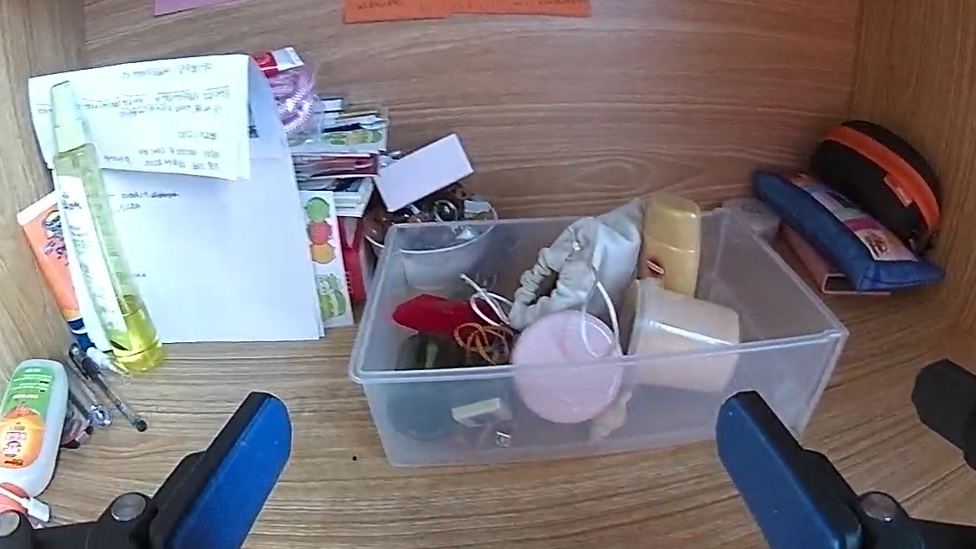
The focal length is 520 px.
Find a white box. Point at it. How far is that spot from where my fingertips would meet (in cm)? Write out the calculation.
Where the fingertips would meet: at (505, 386), depth ≈ 13.1 cm
White box: at (426, 166), depth ≈ 37.9 cm
Forward = object depth − fingertip depth = 37.9 − 13.1 = 24.8 cm
Right of the fingertips ≈ -5.9 cm
Down from the fingertips ≈ -9.8 cm
Distance = √(forward² + right² + down²) = √(24.8² + (-5.9)² + (-9.8)²) = 27.3 cm
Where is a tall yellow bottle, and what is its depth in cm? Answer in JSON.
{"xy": [94, 237], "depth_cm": 26.2}
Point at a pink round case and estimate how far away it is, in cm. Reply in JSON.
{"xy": [569, 367], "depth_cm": 22.6}
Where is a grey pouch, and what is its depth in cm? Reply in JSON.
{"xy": [582, 262], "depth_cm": 30.3}
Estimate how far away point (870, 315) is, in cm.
36.4
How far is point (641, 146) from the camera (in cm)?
47.1
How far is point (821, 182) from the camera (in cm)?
44.6
